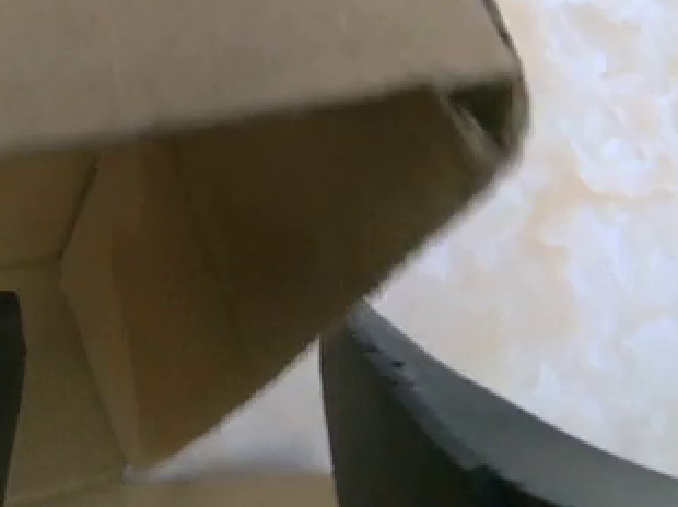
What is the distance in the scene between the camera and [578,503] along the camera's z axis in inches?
2.74

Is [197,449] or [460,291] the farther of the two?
[460,291]

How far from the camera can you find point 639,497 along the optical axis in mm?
74

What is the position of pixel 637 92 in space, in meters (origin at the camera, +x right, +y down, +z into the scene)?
(0.106, -0.058, 0.326)

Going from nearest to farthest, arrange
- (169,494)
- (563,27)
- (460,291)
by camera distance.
(169,494) → (460,291) → (563,27)

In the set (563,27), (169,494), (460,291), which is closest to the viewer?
(169,494)

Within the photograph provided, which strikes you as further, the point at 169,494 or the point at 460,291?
the point at 460,291

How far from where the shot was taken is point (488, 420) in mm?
96

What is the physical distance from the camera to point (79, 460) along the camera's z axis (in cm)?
21.1

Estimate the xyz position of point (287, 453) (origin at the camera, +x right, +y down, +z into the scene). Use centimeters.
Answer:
(-1.4, 5.3, 23.4)

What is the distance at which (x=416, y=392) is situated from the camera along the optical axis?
0.104 meters

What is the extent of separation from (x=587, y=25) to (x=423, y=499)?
26.9 centimetres

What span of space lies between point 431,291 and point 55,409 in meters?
0.116

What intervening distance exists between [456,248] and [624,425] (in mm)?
72

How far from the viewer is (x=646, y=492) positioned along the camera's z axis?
0.076m

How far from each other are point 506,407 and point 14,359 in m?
0.082

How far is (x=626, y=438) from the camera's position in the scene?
277 millimetres

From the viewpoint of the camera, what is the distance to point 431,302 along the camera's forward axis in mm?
266

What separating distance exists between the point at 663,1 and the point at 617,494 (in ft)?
1.029

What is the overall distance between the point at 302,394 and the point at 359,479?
115 millimetres

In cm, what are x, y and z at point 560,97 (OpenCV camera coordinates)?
(7.6, -5.5, 31.2)

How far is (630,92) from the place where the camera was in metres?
0.324
